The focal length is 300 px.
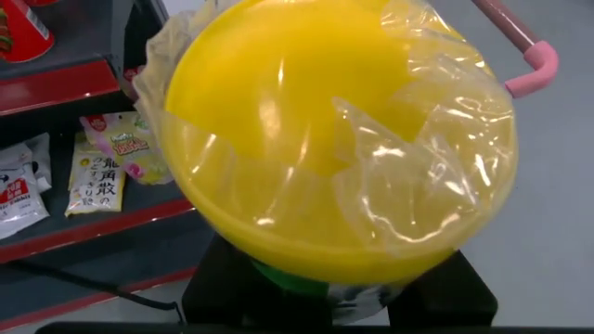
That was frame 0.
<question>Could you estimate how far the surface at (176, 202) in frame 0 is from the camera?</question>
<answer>0.76 m.</answer>
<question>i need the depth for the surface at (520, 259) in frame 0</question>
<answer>1.22 m.</answer>
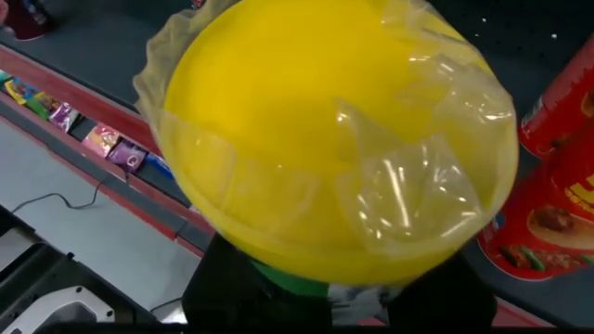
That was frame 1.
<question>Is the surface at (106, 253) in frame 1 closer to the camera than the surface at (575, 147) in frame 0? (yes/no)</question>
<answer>Yes.</answer>
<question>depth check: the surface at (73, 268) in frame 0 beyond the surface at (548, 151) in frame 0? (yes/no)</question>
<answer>No.</answer>
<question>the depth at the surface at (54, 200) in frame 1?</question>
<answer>1.37 m.</answer>
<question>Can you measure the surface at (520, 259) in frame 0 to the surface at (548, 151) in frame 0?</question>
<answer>0.61 m.</answer>
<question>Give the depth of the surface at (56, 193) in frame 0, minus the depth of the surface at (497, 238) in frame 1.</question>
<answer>0.55 m.</answer>
